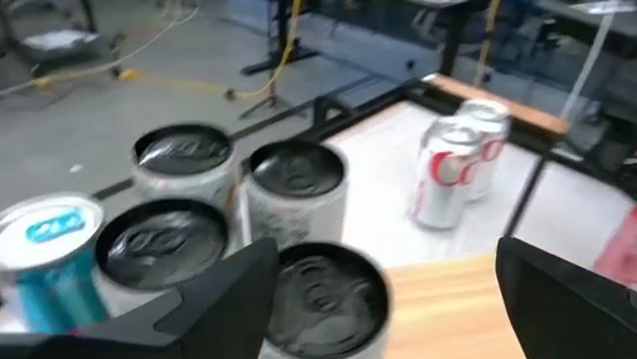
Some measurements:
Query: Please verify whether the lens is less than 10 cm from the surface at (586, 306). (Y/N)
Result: Y
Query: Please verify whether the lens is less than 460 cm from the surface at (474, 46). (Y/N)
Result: Y
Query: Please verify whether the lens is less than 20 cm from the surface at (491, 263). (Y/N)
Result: N
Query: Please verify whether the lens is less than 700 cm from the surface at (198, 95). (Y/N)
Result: Y
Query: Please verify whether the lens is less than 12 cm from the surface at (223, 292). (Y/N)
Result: Y
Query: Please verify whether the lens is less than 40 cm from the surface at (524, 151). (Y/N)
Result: N
